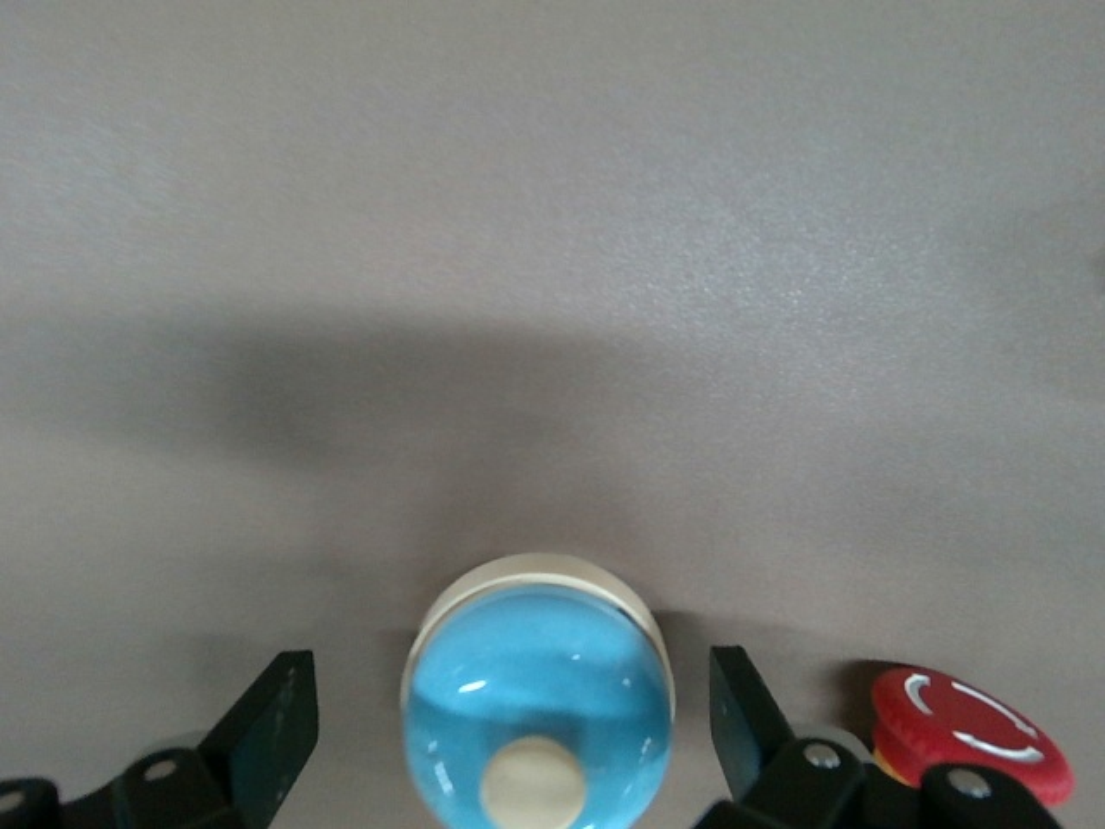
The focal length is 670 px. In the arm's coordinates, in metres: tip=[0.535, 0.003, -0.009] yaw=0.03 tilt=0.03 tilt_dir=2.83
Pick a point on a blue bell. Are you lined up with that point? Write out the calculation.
Blue bell: pixel (536, 712)
Spot straight below the gripper: (512, 660)
Error right in the image: about 0.008 m
Error up in the image: about 0.008 m (measured in the arm's xy plane; from this camera angle, the point appears below the landing spot)
Image right, in the arm's axes = (cos(yaw), sin(yaw)) = (cos(0.03), sin(0.03)) = (1.000, 0.030)
Image up, in the arm's axes = (-sin(yaw), cos(yaw)) = (-0.030, 1.000)
Move = error right * image right + error up * image up = 0.008 * (1.000, 0.030) + 0.008 * (-0.030, 1.000) = (0.008, 0.008) m
New position = tip + move = (0.535, 0.003) + (0.008, 0.008) = (0.543, 0.011) m
Length of the move = sqrt(0.008^2 + 0.008^2) = 0.011 m
Lined up (within 0.02 m)? 0.011 < 0.02, so yes
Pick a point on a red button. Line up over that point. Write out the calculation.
Red button: pixel (959, 740)
Spot straight below the gripper: (512, 660)
Error right in the image: about 0.093 m
Error up in the image: about -0.004 m
Image right, in the arm's axes = (cos(yaw), sin(yaw)) = (cos(0.03), sin(0.03)) = (1.000, 0.030)
Image up, in the arm's axes = (-sin(yaw), cos(yaw)) = (-0.030, 1.000)
Move = error right * image right + error up * image up = 0.093 * (1.000, 0.030) + (-0.004) * (-0.030, 1.000) = (0.093, -0.001) m
New position = tip + move = (0.535, 0.003) + (0.093, -0.001) = (0.628, 0.002) m
Length of the move = sqrt(0.093^2 + (-0.001)^2) = 0.093 m
Lined up to begin with (within 0.02 m)? 0.093 >= 0.02, so no
